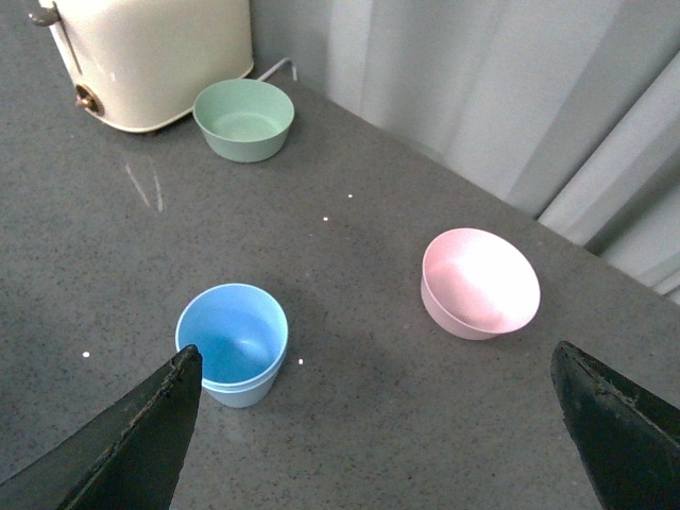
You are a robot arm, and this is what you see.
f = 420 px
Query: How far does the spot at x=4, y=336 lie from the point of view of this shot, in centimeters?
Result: 36.4 centimeters
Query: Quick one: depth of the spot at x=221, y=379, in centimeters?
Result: 34.4 centimeters
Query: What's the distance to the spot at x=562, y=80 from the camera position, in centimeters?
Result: 41.2 centimeters
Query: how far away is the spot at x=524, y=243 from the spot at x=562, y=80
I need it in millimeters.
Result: 189 millimeters
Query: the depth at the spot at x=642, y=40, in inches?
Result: 14.1 inches
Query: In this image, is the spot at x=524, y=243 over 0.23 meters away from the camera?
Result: yes
